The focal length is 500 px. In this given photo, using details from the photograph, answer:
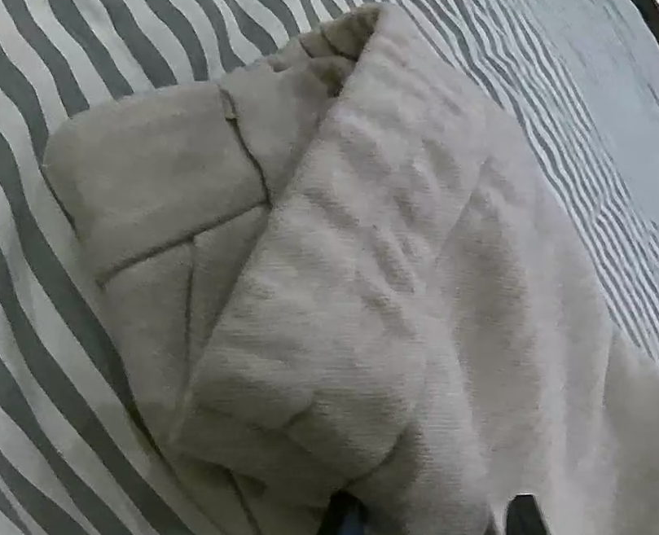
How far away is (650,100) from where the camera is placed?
685mm

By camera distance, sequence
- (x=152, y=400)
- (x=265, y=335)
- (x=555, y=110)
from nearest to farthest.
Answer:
(x=265, y=335)
(x=152, y=400)
(x=555, y=110)

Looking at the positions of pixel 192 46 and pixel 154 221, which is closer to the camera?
pixel 154 221

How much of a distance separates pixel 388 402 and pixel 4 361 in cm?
10.7

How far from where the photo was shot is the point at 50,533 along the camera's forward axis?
108mm

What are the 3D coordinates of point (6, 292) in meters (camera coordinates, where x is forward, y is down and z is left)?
(0.123, 0.001, 0.094)

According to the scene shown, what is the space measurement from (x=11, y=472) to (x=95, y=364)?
0.132 feet

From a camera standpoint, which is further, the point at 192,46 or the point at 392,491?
the point at 192,46

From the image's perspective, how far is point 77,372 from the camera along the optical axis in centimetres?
12.9

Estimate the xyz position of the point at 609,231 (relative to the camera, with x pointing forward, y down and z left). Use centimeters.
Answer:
(36.1, -3.8, -22.3)

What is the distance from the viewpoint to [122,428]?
129mm

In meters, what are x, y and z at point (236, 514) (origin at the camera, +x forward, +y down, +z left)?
(0.131, 0.069, 0.029)

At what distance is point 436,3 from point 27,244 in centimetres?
28.7

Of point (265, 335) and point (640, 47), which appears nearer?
point (265, 335)

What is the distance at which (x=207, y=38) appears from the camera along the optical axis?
0.187 m

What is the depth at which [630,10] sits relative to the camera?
91.8cm

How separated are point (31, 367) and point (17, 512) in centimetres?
4.0

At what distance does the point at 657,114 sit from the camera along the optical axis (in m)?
0.689

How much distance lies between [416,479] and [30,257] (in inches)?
4.88

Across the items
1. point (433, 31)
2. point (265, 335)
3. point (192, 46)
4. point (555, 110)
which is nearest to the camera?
point (265, 335)

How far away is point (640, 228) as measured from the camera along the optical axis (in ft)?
1.391

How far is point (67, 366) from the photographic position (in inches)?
5.03

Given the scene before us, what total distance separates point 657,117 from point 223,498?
857 mm
